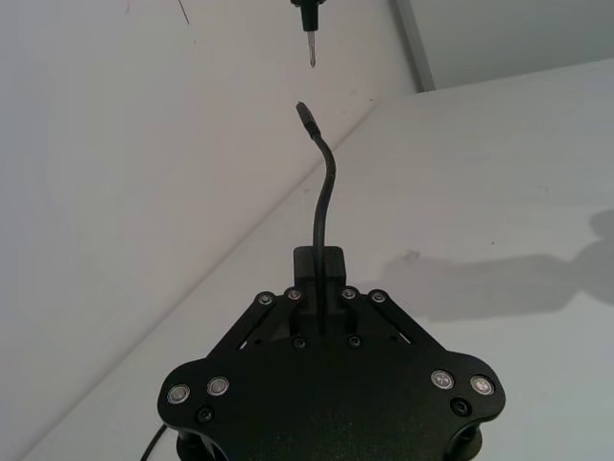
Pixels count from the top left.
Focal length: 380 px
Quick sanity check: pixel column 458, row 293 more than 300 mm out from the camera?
yes
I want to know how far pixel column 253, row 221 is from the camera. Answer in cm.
roughly 64.3 cm
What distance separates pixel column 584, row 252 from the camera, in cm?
roughly 37.8 cm
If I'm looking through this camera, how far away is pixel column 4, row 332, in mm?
roughly 370 mm
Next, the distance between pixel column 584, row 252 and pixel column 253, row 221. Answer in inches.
roughly 18.0 in
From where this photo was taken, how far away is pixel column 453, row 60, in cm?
roughly 103.1 cm
